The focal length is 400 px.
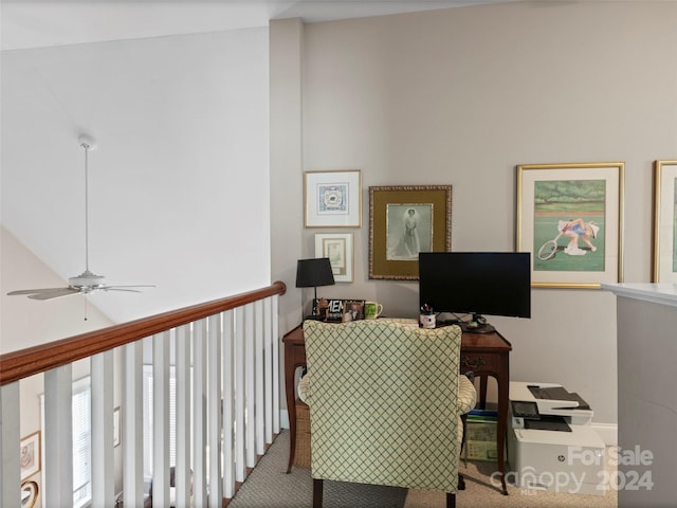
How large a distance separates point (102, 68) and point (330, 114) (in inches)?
69.5

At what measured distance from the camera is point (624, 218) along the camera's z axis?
2453 millimetres

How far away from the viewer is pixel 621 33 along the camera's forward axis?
2.45m

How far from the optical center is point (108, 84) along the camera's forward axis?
298 centimetres

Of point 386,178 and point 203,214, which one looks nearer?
point 386,178

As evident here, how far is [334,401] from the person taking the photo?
5.27 ft

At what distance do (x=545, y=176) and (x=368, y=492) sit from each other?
2.14 m

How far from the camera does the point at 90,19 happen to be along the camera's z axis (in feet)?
8.73

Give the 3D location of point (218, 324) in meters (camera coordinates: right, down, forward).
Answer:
(-0.56, 0.33, 1.86)

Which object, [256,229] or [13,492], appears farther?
[256,229]

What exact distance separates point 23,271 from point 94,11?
9.43 ft

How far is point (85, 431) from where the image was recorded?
14.2 ft

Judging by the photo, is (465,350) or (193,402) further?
(465,350)

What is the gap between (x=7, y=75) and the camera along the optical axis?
9.96ft

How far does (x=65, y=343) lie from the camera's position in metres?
1.01

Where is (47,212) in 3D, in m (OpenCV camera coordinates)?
(-2.79, -0.40, 3.79)

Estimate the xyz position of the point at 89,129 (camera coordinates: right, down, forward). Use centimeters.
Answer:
(-200, -100, 318)

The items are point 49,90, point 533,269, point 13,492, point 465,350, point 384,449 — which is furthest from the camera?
point 49,90

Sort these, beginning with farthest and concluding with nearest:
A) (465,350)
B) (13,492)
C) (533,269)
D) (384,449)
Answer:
(533,269) → (465,350) → (384,449) → (13,492)

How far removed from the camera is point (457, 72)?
2643 mm

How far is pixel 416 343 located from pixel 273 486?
127cm

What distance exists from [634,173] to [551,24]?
107cm

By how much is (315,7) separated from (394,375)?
2.37m
